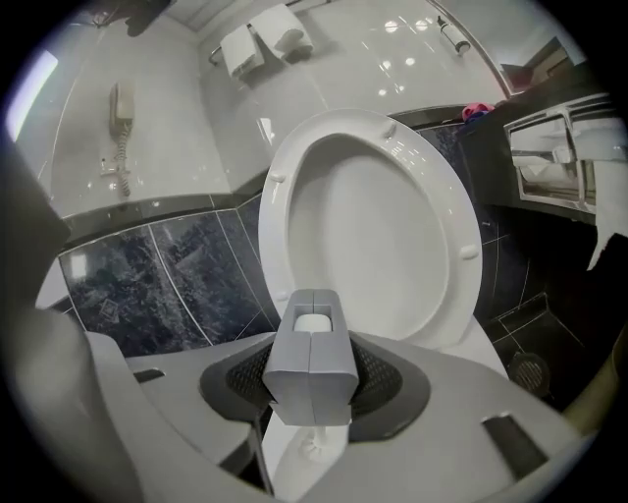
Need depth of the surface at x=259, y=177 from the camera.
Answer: About 47.5cm.
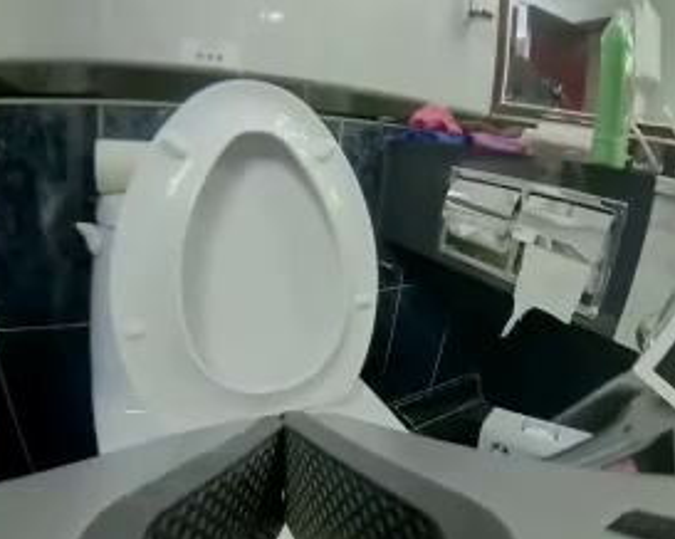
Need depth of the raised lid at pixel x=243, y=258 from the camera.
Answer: About 47.0cm.
